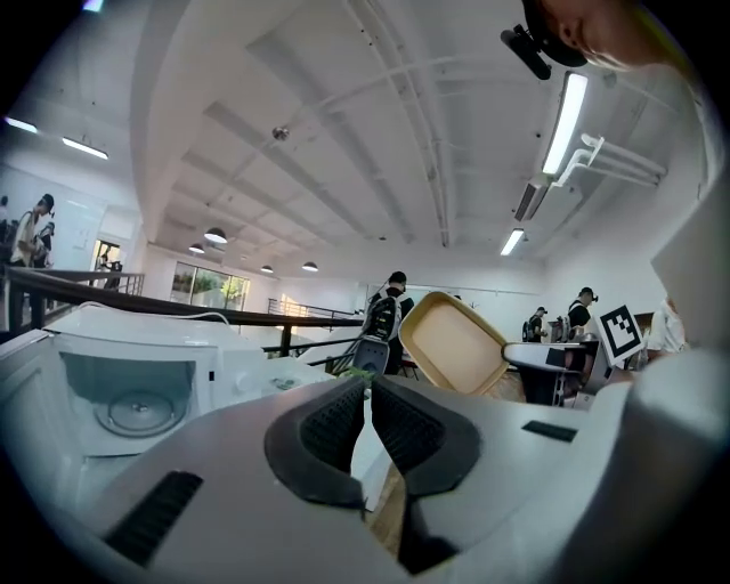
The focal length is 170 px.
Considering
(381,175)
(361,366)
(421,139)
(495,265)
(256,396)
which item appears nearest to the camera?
(256,396)

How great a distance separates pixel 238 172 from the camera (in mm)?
2919

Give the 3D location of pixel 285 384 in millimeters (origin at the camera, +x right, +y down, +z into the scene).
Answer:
(-348, 405, 645)

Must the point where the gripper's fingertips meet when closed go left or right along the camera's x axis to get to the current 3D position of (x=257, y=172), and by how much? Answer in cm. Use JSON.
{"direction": "left", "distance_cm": 243.5}

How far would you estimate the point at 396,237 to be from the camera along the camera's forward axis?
18.206 ft

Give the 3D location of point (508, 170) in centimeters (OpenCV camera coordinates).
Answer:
(217.2, -185.7, 188.2)

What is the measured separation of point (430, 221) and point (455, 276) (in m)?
1.73

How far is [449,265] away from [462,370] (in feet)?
16.96

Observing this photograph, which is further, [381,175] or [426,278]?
[426,278]

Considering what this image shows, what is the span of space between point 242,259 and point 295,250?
218.7 cm

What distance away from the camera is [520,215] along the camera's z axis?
197.3 centimetres

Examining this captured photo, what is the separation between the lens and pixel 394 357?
1.49m

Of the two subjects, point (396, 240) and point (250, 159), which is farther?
point (396, 240)

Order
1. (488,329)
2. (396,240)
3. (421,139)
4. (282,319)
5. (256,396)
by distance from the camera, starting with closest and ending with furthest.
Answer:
(488,329) < (256,396) < (282,319) < (421,139) < (396,240)

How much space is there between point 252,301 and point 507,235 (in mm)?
8554

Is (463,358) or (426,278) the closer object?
(463,358)

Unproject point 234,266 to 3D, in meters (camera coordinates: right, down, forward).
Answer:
(-4.925, -0.908, 5.454)

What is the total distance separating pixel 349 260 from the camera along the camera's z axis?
6096mm

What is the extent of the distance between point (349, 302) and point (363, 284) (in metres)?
0.80

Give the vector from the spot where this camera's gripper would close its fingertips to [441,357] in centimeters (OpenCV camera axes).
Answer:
(11.5, 5.7, 15.0)

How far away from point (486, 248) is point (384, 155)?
12.741 ft

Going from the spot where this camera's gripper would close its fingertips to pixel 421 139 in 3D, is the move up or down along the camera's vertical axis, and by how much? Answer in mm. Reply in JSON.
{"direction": "up", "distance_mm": 2063}

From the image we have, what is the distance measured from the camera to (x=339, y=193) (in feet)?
12.16

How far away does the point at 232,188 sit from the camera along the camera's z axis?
325.7 centimetres

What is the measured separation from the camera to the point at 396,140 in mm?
2105

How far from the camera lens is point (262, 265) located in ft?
20.72

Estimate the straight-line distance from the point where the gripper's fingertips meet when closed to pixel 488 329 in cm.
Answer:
19.5
